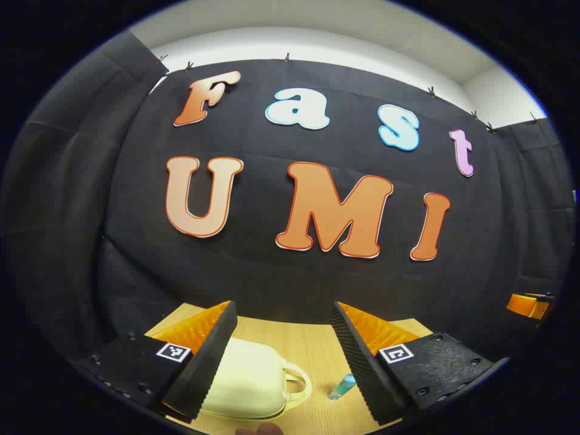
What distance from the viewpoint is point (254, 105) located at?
2.076 feet

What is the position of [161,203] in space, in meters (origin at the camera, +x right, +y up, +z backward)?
(-0.502, 0.063, -0.636)

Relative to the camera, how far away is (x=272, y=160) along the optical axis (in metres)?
0.634

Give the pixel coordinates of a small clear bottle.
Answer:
(342, 386)

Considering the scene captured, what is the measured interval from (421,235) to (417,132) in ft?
1.605

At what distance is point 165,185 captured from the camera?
63.7 cm

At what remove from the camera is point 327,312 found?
663 millimetres

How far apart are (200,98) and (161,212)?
0.594 metres

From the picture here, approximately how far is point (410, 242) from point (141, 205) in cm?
108.7

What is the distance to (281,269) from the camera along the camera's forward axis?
0.655 m

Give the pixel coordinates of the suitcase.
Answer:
[252,381]

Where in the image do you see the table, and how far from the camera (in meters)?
(316,347), 0.521 meters

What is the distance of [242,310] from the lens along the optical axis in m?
0.668

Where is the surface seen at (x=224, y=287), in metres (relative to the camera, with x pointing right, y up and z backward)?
(-0.246, -0.300, -0.654)

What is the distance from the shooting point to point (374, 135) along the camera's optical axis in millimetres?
616

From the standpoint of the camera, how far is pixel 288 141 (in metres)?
0.628

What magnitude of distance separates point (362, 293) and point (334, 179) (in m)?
0.482
